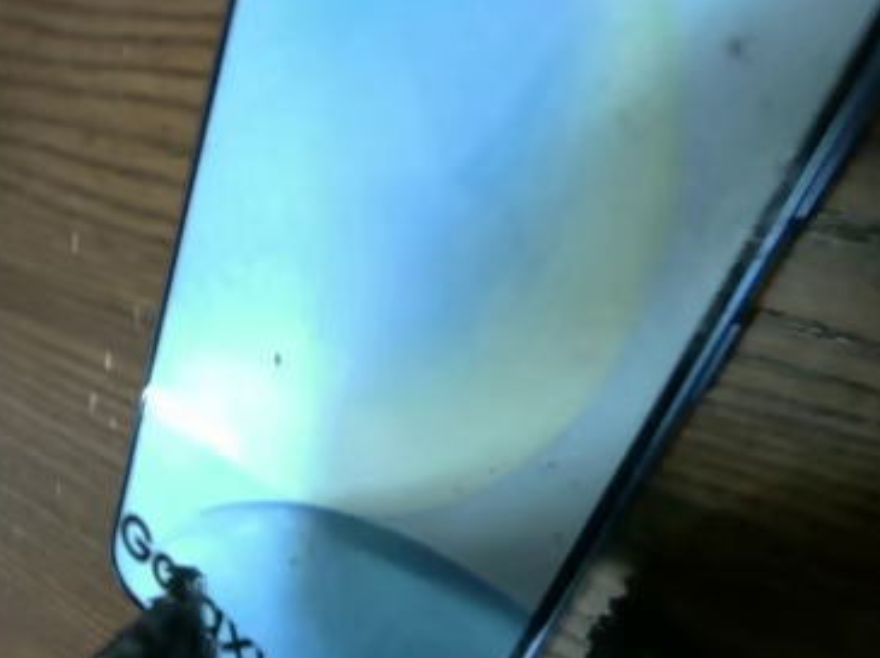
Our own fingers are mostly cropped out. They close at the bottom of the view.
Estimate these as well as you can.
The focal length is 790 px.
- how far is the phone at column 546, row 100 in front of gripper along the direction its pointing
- Approx. 0.5 inches.
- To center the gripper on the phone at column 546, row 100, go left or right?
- Right.
